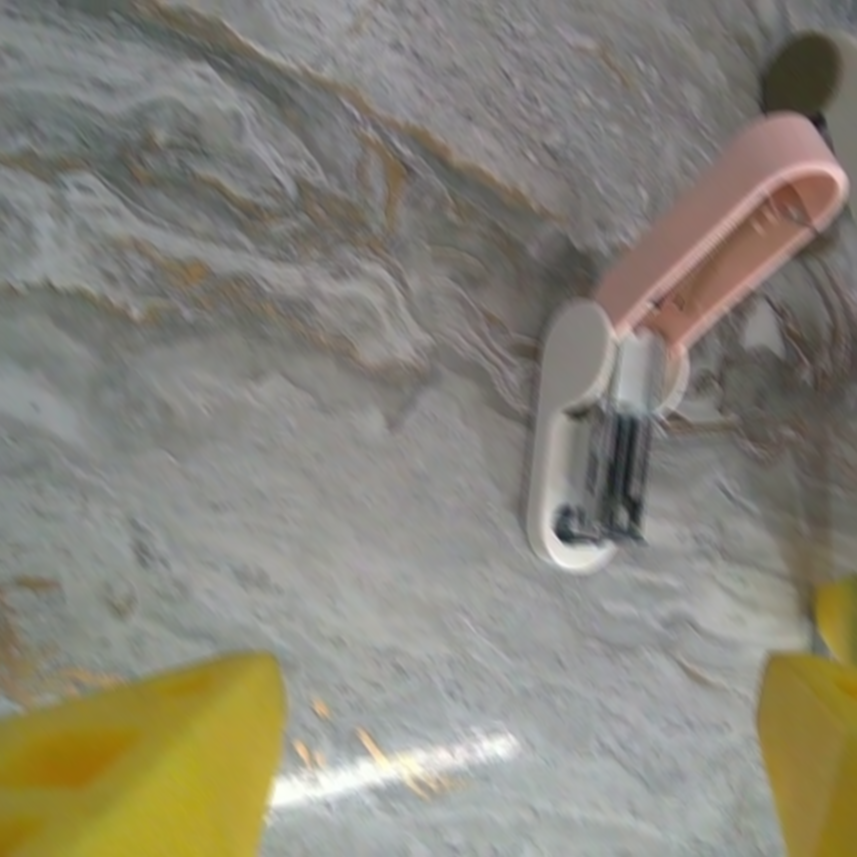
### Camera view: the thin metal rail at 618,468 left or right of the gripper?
right

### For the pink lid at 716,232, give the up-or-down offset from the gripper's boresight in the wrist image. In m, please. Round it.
0.05m up

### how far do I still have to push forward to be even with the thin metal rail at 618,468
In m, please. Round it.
0.08m

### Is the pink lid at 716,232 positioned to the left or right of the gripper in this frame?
right

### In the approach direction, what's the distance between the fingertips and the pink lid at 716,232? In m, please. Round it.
0.07m

